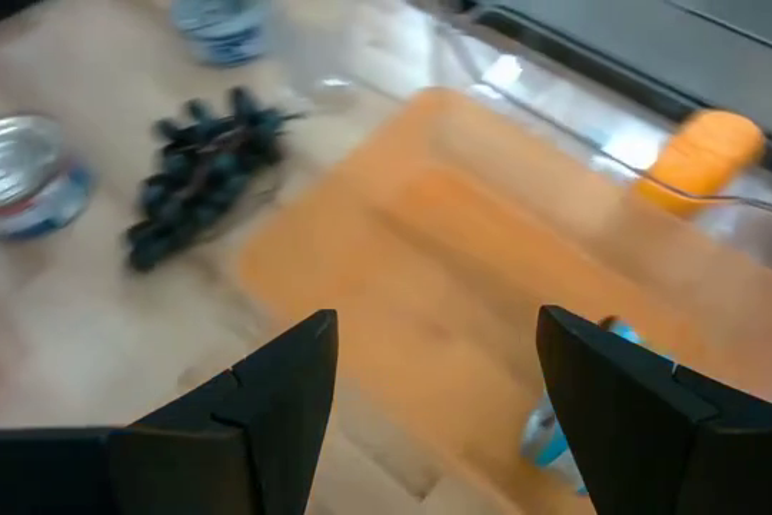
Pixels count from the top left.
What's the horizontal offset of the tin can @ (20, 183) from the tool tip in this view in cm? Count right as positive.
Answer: -26.1
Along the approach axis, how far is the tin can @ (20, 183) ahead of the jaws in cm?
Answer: 20.1
